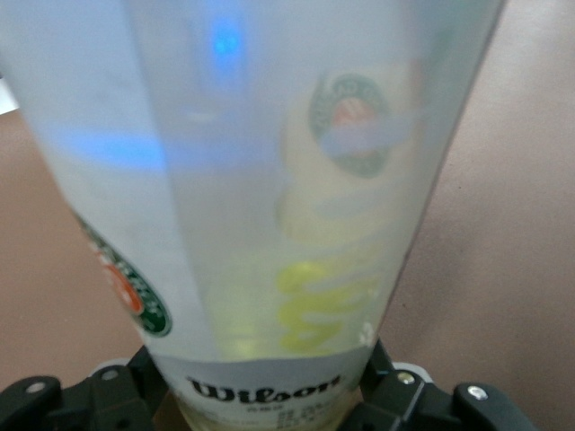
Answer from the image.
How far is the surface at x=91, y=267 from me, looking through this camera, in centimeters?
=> about 20.4 cm
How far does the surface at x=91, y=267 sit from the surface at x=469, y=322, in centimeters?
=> about 21.4 cm
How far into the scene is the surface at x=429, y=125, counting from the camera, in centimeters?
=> about 25.2 cm
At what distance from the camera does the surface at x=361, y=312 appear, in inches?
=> about 4.0 in
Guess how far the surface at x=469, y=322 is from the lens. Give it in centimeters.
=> about 18.1 cm
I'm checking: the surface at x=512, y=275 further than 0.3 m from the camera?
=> no
